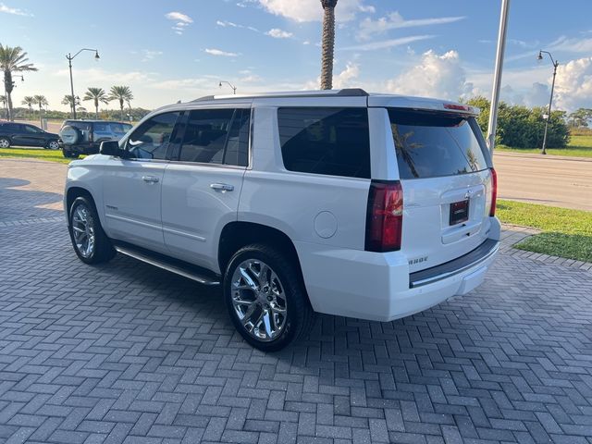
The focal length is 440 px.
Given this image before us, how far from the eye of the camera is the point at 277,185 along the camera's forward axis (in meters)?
3.32

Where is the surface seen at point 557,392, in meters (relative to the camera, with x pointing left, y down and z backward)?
(-1.86, 1.21, -3.14)

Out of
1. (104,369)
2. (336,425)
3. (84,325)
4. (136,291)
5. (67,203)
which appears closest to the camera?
(336,425)

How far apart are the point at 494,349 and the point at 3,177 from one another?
15.4m

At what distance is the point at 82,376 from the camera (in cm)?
318

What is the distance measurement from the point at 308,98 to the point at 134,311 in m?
2.65

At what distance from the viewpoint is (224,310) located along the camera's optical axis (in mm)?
4449

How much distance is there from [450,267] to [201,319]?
2.30 m

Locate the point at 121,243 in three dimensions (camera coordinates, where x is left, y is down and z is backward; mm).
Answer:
(2003, 250, -5082)

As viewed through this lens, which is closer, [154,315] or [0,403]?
[0,403]

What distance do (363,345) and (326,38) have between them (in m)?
10.7

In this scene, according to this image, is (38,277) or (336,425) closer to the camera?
(336,425)

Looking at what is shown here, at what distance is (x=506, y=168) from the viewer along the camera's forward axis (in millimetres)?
23000

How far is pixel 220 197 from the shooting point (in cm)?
372

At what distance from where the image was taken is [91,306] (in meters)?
4.39

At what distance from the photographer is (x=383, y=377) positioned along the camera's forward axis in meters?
3.30

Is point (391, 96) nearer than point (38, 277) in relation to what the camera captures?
Yes

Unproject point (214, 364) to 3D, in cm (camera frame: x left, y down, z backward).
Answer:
(63, 110, -339)

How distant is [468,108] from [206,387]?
297 cm

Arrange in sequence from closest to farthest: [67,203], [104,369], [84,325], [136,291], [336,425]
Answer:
[336,425], [104,369], [84,325], [136,291], [67,203]

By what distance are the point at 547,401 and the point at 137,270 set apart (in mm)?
4470

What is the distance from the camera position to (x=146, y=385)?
3.10 metres

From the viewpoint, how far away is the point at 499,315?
4434 mm
